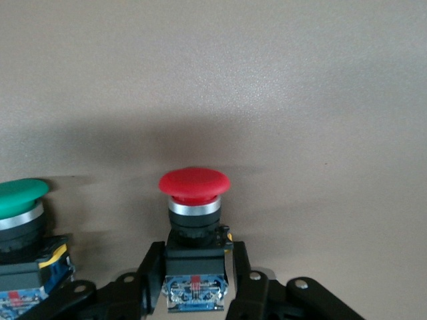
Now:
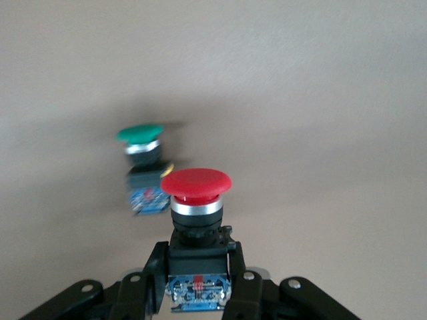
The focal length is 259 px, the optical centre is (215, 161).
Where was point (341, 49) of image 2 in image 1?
[327, 78]
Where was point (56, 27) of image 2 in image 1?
out of view
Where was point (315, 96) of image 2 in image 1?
[289, 145]
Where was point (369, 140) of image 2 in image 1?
[370, 210]
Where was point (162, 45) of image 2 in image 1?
[53, 63]
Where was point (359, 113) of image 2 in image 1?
[355, 171]
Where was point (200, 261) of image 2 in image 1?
moved
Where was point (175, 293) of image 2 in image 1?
moved
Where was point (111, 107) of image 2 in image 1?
out of view
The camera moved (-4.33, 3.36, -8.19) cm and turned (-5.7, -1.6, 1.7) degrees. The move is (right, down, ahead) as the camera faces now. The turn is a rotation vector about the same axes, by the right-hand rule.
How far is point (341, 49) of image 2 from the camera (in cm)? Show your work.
Same point in image 1: (327, 78)
Lens distortion: small
Without the rotation = (327, 78) rotated by (5.7, 1.6, -1.7) degrees = (337, 44)
Disparity in y = 44 − 49 = -5 px, too small to triangulate
Estimated depth ≈ 22.8 cm
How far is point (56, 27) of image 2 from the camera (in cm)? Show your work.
Same point in image 1: out of view, so can't triangulate
Estimated depth ≈ 21.6 cm
